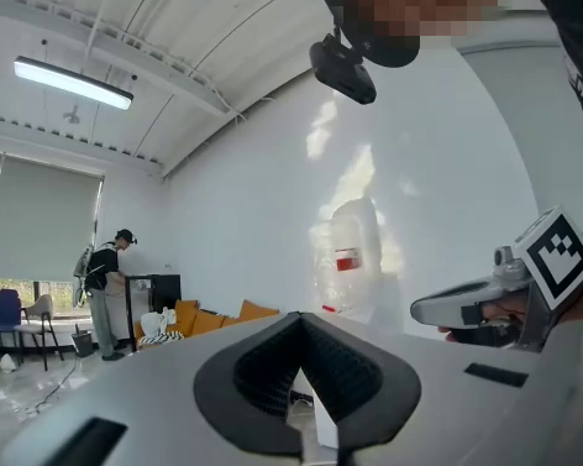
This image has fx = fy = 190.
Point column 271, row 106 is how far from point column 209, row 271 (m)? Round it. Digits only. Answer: 1.8
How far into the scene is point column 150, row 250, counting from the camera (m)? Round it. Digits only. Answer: 2.5
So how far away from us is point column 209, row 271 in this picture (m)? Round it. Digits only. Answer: 2.0
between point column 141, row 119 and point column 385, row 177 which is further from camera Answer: point column 141, row 119
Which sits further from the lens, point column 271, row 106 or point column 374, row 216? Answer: point column 271, row 106
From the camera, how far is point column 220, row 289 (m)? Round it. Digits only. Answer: 1.8
